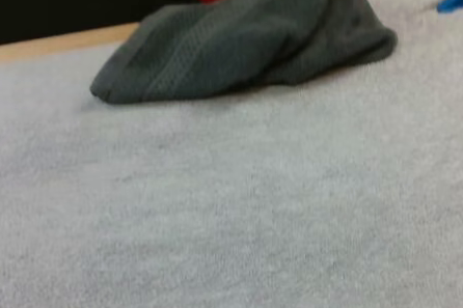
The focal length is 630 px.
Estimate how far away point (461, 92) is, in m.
0.527
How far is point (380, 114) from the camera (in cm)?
52.5
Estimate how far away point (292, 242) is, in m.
0.444
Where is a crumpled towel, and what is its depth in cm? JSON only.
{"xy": [244, 40], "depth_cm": 54.9}
